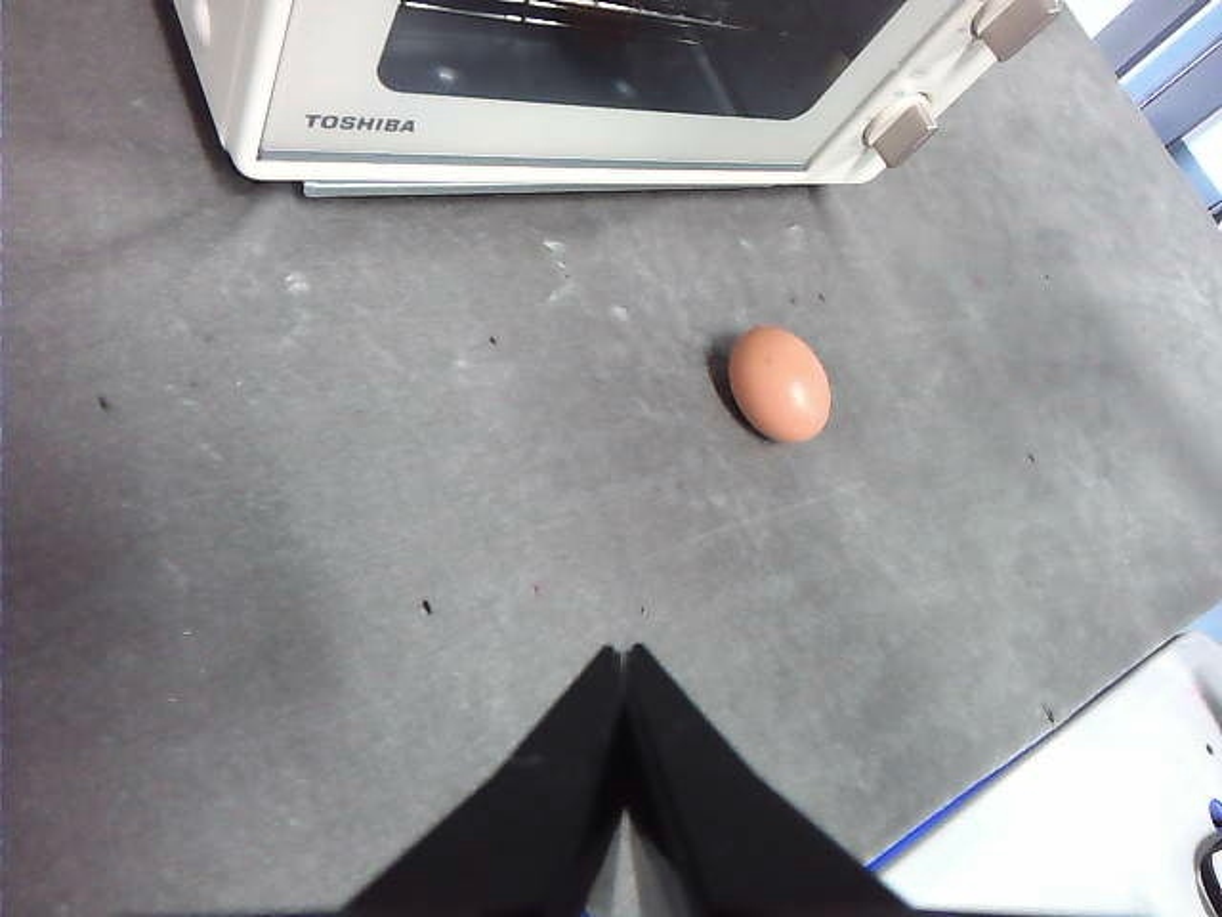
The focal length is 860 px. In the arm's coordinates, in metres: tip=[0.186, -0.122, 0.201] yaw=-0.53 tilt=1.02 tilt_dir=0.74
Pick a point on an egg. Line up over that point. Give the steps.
Egg: pixel (781, 383)
Where the gripper would land: (361, 870)
Offset right in the picture ~ 0.153 m
Offset up in the picture ~ 0.215 m
Picture right, in the arm's axes = (cos(yaw), sin(yaw)) = (cos(-0.53), sin(-0.53)) = (0.863, -0.506)
Picture up, in the arm's axes = (-sin(yaw), cos(yaw)) = (0.506, 0.863)
Move = offset right * picture right + offset up * picture up = 0.153 * (0.863, -0.506) + 0.215 * (0.506, 0.863) = (0.241, 0.108) m
Goal = tip + move = (0.186, -0.122) + (0.241, 0.108) = (0.427, -0.014) m
Length of the move = sqrt(0.241**2 + 0.108**2) = 0.264 m
Lined up to begin with (within 0.02 m)? 0.264 >= 0.02, so no
